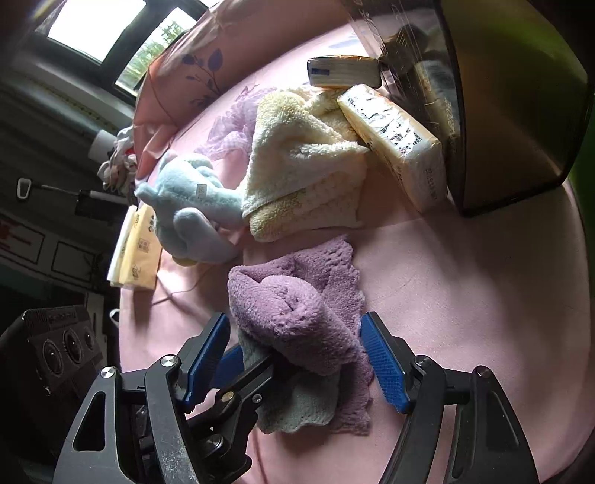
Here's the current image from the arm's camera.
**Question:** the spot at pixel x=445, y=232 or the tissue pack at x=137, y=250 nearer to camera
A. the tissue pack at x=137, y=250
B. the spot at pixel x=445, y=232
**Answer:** B

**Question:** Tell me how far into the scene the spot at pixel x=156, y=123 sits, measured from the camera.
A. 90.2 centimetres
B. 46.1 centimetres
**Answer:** B

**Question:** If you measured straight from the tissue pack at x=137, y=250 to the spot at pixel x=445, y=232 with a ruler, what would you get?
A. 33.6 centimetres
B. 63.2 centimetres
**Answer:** A

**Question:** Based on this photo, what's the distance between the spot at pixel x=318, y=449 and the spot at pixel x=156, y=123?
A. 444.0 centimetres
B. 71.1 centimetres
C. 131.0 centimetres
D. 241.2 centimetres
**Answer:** B

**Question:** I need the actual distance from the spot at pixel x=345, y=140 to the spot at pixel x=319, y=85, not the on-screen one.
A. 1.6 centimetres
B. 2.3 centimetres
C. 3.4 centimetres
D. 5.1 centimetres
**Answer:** D

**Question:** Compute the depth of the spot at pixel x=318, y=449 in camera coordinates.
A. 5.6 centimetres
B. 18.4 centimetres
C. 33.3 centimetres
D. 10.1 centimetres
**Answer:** D

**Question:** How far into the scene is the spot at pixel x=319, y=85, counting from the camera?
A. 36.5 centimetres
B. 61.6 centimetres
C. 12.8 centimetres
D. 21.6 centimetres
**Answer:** C

